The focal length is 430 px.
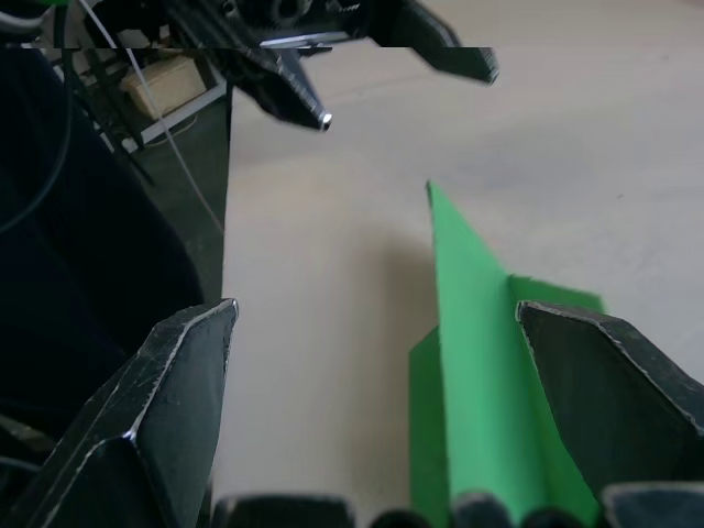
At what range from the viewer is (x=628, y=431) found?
6.6 centimetres

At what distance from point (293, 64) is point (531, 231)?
0.484 feet

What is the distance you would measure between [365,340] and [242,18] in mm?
143

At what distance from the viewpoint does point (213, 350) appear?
0.286 ft

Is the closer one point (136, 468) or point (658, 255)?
point (136, 468)

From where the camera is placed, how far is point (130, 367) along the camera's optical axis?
0.067 meters

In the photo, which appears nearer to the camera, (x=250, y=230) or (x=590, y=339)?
(x=590, y=339)

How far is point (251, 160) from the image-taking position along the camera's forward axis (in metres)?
0.329

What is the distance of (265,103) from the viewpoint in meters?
0.174

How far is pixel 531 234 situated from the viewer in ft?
0.746

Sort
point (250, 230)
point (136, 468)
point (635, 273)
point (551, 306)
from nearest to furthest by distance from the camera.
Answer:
point (136, 468), point (551, 306), point (635, 273), point (250, 230)

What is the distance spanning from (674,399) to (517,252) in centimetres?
16.7

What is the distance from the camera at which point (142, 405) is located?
60 millimetres

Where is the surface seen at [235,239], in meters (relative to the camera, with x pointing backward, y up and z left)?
(-0.268, 0.014, 0.072)

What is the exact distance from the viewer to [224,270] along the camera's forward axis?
25.3 cm

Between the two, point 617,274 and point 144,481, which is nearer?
point 144,481

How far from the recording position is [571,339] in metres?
0.080

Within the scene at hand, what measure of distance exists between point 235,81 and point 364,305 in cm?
11.6

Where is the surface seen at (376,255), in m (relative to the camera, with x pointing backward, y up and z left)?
(-0.235, 0.003, -0.013)

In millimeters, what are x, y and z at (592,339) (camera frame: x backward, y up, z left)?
(-74, -13, -42)

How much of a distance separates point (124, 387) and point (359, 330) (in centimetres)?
14.5

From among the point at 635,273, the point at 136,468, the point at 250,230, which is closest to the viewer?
the point at 136,468
